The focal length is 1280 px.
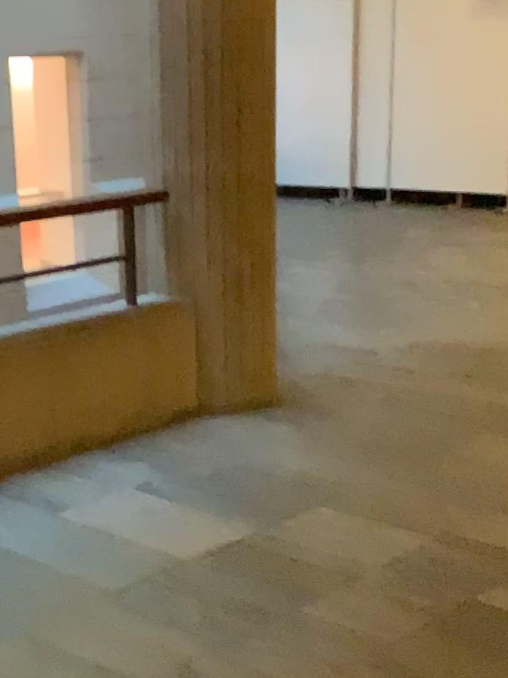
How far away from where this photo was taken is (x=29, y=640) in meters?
3.24

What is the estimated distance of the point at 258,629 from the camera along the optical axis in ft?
10.9

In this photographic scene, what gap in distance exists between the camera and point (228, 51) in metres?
5.03

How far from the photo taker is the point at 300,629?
3.32 meters

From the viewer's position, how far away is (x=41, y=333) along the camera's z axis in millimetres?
4723

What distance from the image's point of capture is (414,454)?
4.76 meters
